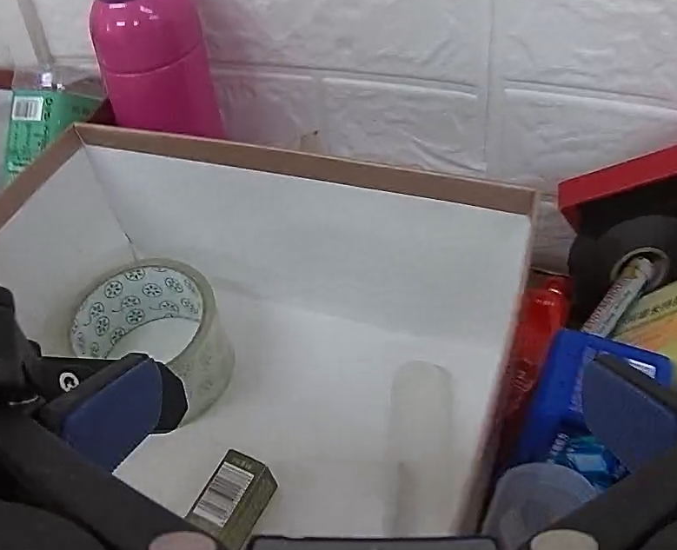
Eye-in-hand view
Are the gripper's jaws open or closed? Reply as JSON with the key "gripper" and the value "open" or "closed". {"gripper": "open"}
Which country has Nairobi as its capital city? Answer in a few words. Kenya
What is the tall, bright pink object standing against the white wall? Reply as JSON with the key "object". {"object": "bottle"}
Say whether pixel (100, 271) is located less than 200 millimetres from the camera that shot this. no
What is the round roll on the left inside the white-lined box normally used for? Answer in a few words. sealing or sticking things together
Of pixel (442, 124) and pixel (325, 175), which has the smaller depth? pixel (325, 175)
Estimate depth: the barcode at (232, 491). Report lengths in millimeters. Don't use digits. two hundred eighty-eight millimetres
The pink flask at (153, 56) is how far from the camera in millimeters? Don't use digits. three hundred twenty-eight millimetres
